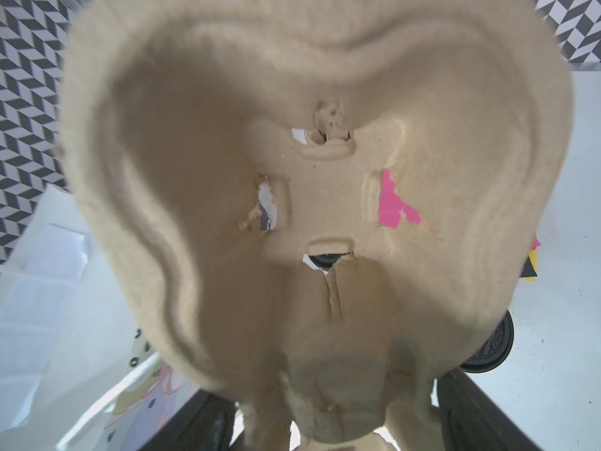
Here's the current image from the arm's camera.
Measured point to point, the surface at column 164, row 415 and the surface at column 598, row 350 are 50.3 cm apart.
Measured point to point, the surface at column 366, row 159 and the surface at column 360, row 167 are 0.3 cm apart.
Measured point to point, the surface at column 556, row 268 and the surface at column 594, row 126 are 24.8 cm apart.
